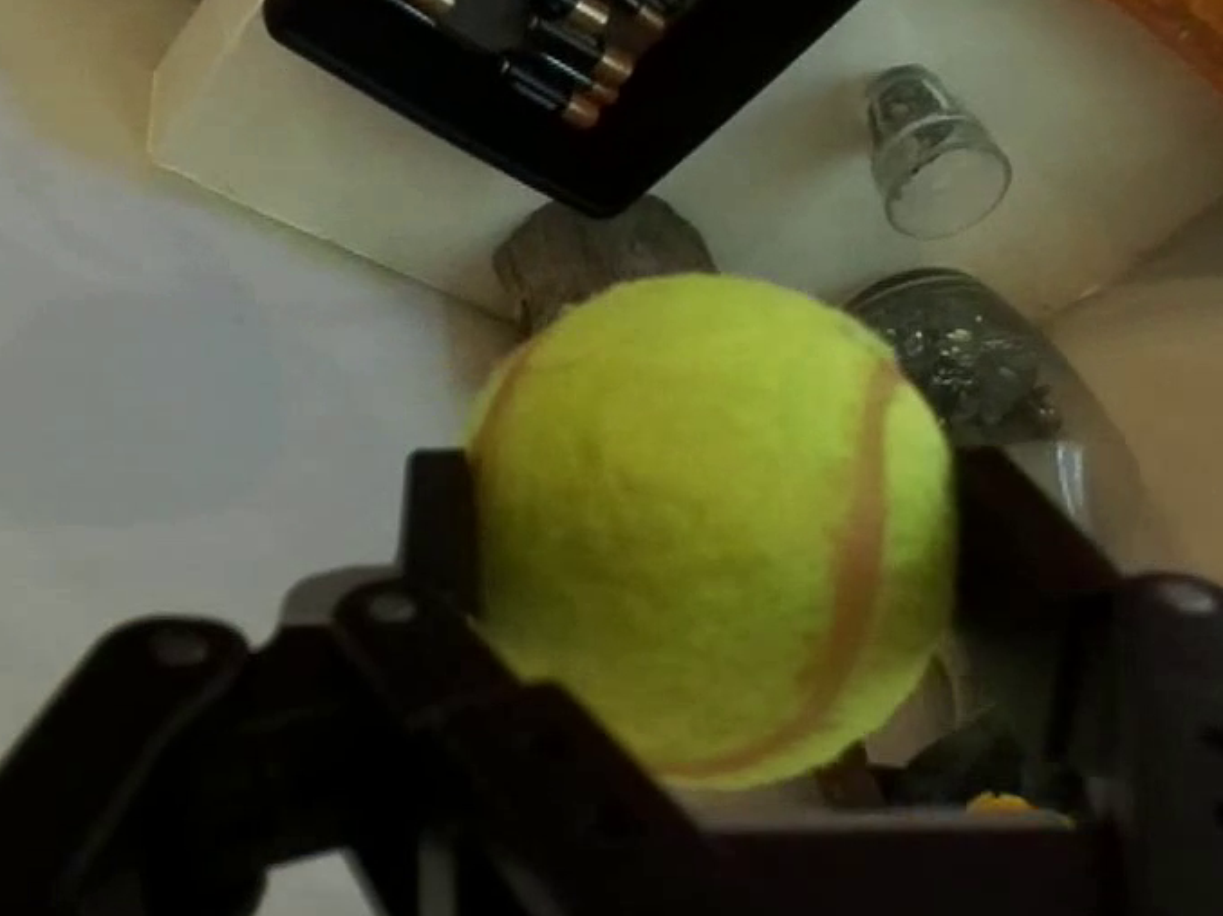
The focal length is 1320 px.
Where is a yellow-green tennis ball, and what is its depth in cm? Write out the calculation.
Location: (705, 436)
Edges: (694, 277), (737, 786)
Span in pixels = √((737 − 694)² + (786 − 277)²) = 511 px
Physical span ≈ 6.2 cm
Depth = focal length × physical span / span in pixels = 1320 × 6.2 / 511 = 16.0 cm
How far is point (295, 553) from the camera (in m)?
0.462
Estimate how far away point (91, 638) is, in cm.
38.9
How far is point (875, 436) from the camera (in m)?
0.153
